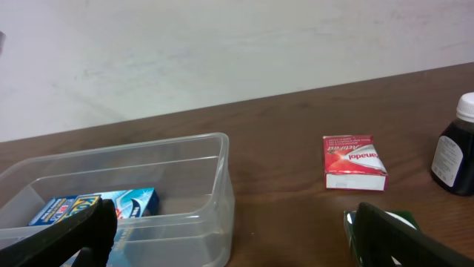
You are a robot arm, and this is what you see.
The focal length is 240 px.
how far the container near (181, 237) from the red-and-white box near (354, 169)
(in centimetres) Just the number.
21.6
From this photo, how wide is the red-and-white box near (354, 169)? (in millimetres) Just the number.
66
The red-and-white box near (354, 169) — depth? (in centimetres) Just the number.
29.4
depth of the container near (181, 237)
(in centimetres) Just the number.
21.0
